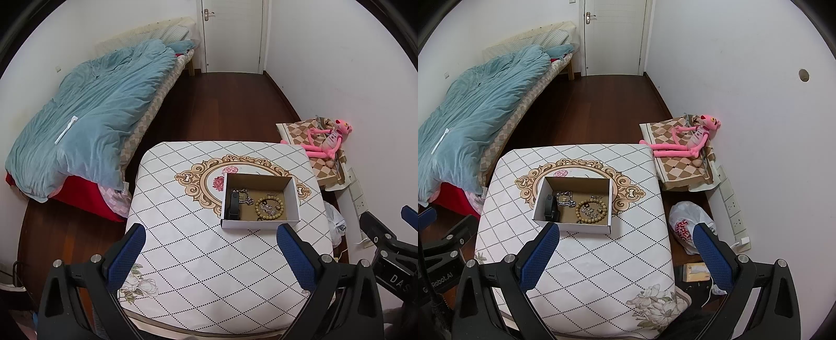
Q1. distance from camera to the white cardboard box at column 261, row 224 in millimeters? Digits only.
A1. 334

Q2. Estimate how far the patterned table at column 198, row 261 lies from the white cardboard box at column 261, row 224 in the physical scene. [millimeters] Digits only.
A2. 170

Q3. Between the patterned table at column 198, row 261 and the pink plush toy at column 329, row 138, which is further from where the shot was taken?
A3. pink plush toy

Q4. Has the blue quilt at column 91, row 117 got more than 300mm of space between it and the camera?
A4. yep

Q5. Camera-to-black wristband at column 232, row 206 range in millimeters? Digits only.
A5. 363

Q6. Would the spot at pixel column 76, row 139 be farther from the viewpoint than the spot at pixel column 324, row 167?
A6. nope

